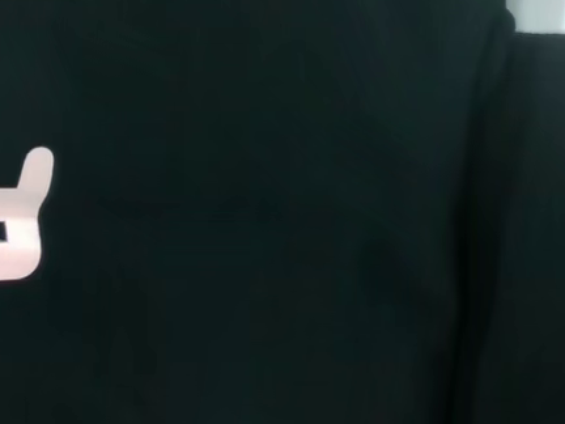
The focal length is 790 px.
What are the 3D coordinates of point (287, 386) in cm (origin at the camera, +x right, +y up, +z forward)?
(0.1, -5.0, 22.9)

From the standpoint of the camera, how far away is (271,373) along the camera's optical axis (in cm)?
23.2

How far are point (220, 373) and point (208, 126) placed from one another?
79 mm

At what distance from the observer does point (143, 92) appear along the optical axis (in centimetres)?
27.5

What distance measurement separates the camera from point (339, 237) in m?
0.233

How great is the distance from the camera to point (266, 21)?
0.862ft

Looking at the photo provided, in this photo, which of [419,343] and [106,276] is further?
[106,276]

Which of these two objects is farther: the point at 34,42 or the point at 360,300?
the point at 34,42

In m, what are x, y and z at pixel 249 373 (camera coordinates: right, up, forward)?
(-0.009, -0.047, 0.235)

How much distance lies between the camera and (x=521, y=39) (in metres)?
0.224

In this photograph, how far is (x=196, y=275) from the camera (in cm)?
24.9

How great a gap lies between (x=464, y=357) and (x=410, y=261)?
0.099 ft

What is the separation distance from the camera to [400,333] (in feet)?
0.718

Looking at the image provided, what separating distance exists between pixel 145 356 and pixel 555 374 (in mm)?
121

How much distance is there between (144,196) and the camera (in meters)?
0.264

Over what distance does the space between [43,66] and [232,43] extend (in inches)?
2.98

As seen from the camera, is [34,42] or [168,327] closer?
[168,327]

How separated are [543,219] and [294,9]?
10.7 centimetres

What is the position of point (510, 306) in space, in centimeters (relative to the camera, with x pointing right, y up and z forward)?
(6.1, -2.5, 20.8)

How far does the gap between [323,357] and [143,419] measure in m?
0.059

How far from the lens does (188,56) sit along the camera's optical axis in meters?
0.271
